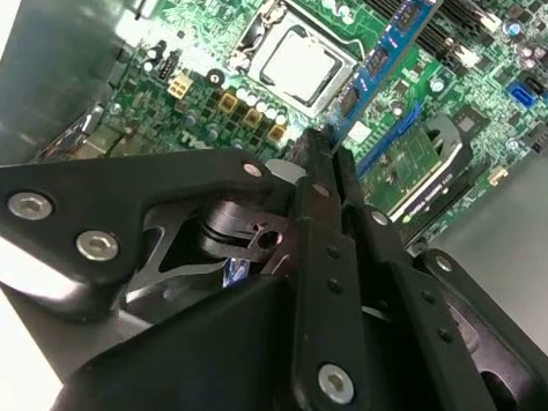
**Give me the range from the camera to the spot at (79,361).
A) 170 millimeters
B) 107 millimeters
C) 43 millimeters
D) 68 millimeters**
D

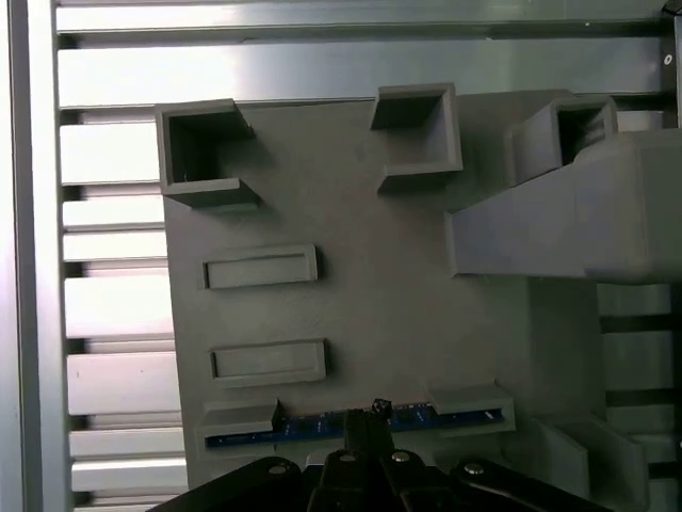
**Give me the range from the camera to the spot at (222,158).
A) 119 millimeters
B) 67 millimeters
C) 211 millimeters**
C

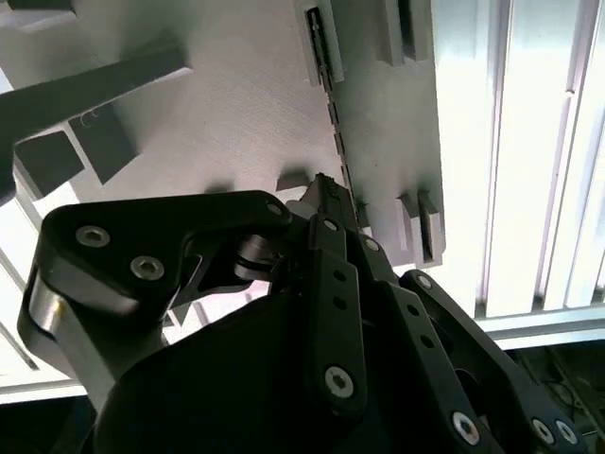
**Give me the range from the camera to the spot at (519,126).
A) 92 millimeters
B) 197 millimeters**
B

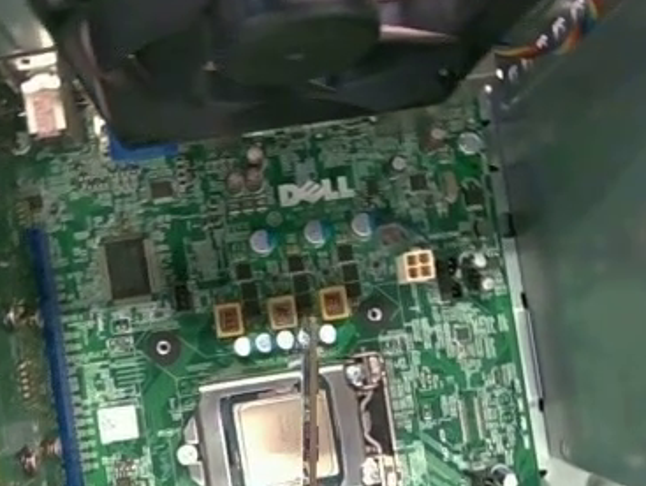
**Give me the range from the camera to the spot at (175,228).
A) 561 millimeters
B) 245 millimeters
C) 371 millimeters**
B

